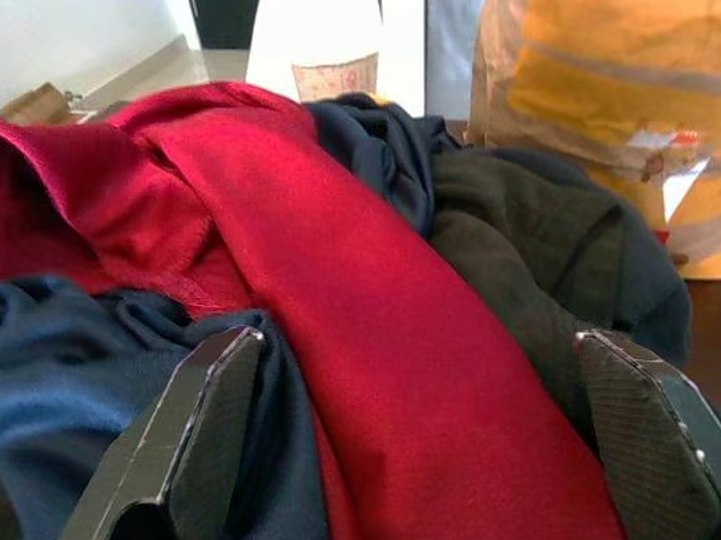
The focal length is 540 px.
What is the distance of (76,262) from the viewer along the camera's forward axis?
149 mm

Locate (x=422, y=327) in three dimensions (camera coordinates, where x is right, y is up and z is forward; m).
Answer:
(0.014, -0.013, 0.124)

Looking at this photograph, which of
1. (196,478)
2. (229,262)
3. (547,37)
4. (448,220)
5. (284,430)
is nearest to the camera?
(196,478)

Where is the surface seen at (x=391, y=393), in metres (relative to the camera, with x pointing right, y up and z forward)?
(0.006, -0.025, 0.111)

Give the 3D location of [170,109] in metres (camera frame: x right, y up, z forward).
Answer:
(-0.071, 0.061, 0.208)

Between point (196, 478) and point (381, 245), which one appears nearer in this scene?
point (196, 478)

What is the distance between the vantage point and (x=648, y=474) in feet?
0.260

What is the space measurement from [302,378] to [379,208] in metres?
0.060

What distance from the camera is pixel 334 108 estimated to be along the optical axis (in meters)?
0.234

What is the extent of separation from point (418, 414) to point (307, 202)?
6.7cm

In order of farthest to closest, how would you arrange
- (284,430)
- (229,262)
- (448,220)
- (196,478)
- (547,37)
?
(547,37)
(448,220)
(229,262)
(284,430)
(196,478)

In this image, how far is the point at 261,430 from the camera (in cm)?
10.0

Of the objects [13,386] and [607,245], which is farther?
[607,245]

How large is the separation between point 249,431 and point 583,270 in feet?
0.523

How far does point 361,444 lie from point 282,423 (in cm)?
1.6

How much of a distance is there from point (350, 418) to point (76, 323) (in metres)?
0.062

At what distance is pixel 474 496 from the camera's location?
3.75 inches

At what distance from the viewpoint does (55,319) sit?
0.119 m

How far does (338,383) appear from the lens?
0.370ft

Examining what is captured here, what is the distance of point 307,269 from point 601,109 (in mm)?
244

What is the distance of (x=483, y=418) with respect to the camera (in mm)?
106

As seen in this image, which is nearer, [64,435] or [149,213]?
[64,435]

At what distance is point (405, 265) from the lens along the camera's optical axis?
0.139m
